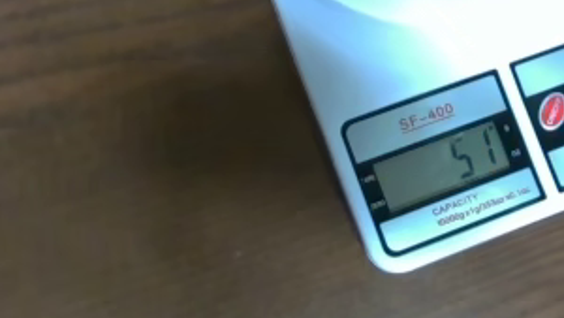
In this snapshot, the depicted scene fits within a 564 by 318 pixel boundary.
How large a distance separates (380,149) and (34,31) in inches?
6.26

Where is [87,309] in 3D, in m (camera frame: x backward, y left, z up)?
(-0.249, 0.074, -0.059)

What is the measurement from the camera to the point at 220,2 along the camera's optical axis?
0.902 ft

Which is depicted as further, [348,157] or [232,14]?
[232,14]

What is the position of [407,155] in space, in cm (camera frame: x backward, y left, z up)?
(-23.4, -4.9, 0.1)

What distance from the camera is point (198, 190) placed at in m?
0.26

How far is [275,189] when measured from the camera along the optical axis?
25.4cm

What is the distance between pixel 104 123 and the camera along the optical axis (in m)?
0.27

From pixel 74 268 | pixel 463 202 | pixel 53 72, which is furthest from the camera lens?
pixel 53 72

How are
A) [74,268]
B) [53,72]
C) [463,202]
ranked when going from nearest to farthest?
[463,202] → [74,268] → [53,72]

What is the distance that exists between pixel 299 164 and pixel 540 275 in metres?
0.11

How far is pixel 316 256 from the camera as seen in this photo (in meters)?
0.25

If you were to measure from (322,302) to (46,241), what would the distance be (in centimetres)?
11.3

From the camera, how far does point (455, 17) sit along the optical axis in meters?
0.24

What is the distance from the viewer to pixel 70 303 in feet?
0.82

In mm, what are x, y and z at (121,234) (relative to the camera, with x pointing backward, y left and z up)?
(-255, 63, -30)

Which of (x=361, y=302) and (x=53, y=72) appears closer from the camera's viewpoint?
(x=361, y=302)

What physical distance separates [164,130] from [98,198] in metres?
0.04

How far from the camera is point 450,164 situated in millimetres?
232

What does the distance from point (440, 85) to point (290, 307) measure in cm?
10.6

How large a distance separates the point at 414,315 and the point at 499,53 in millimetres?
110

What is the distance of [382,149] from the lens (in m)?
0.23

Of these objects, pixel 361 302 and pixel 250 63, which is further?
pixel 250 63
